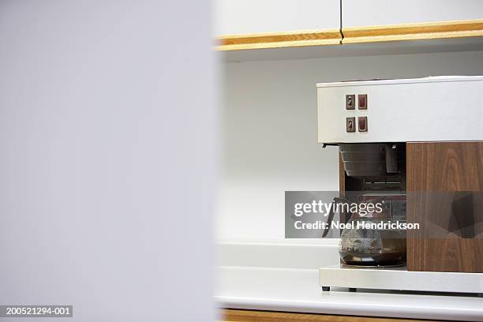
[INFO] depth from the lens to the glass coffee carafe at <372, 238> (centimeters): 213.4
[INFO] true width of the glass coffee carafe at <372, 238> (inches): 6.7
